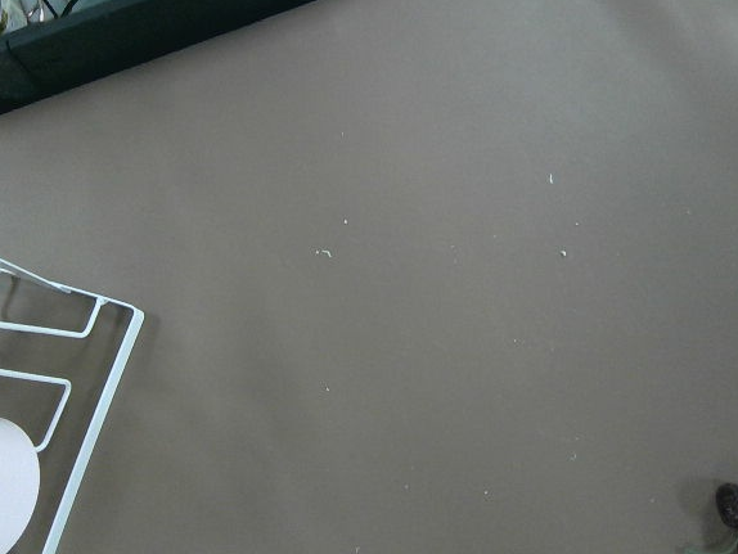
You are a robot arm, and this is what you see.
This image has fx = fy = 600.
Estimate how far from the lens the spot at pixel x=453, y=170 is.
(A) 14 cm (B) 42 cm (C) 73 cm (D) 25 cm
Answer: (B)
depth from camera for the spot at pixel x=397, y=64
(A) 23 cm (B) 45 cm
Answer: (B)
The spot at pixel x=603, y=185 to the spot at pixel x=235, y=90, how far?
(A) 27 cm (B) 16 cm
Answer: (A)
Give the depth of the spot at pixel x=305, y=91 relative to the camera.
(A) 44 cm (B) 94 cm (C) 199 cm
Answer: (A)
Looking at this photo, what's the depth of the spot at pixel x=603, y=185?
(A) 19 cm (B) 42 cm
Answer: (B)
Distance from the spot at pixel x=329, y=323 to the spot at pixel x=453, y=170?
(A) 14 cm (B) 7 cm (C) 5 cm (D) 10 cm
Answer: (A)
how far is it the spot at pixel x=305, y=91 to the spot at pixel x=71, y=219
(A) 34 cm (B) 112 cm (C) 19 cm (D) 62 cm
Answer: (C)
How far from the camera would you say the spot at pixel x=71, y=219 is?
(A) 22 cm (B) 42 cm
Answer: (B)
